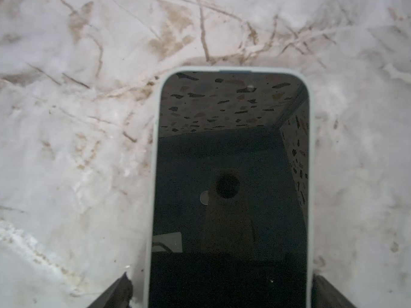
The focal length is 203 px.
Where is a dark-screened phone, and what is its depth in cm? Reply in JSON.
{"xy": [229, 187], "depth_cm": 9.5}
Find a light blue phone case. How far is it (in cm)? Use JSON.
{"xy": [155, 181], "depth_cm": 9.5}
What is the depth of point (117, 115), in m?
0.107
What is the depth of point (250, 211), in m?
0.094
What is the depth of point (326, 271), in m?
0.100
